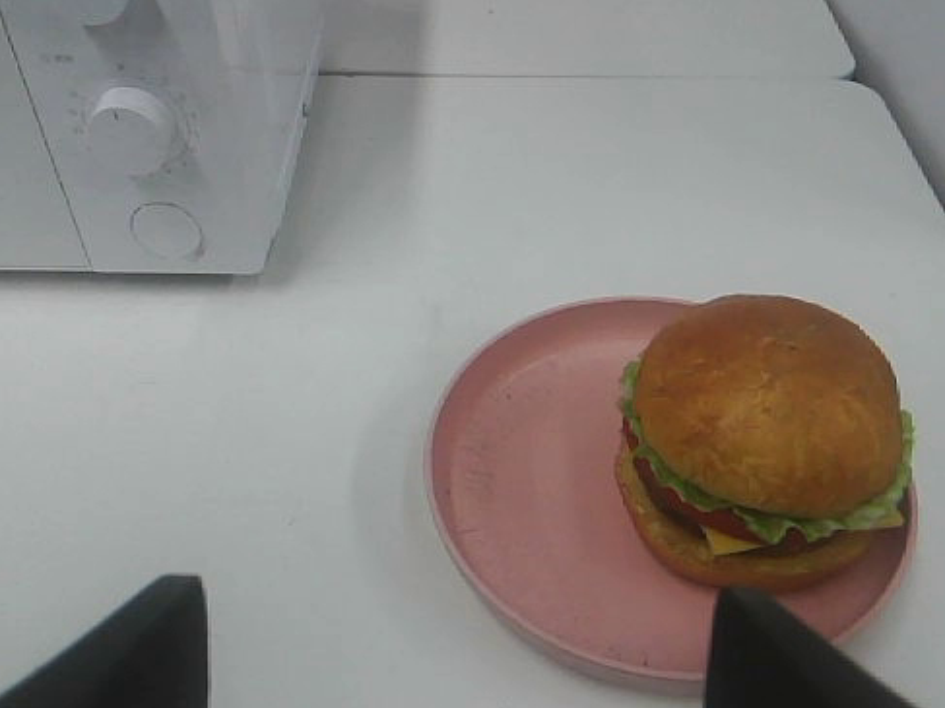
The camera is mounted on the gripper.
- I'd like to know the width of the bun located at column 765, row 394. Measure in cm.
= 9.6
